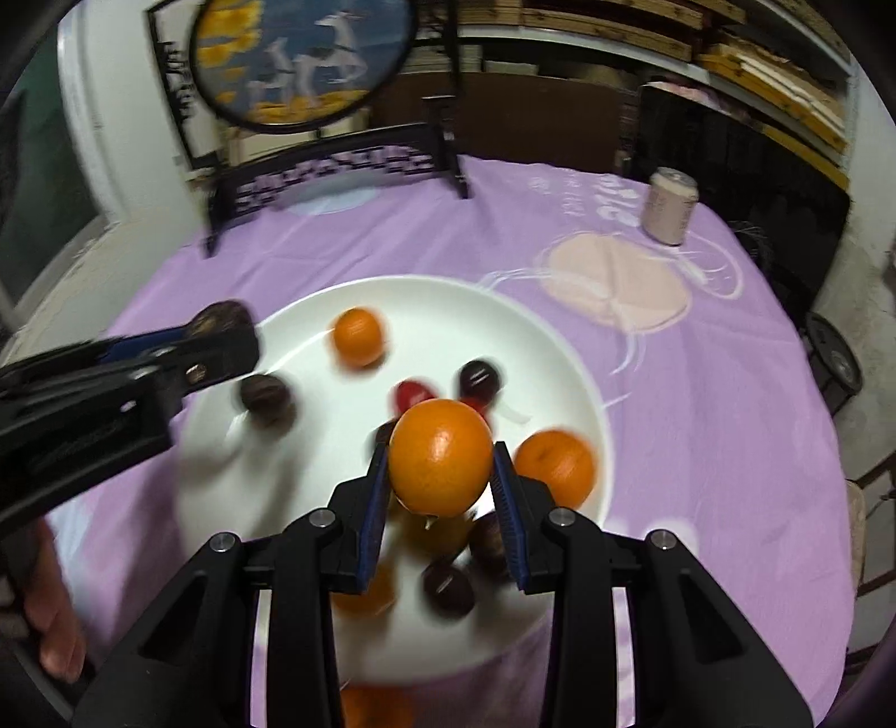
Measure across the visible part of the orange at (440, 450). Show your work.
Physical size ~ 3.9 cm
Edge pixels: (432, 515), (447, 399)
Size in pixels = sqrt((447 - 432)**2 + (515 - 399)**2) = 117 px
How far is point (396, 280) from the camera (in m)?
0.252
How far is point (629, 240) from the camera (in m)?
0.347
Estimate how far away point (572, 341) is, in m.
0.253
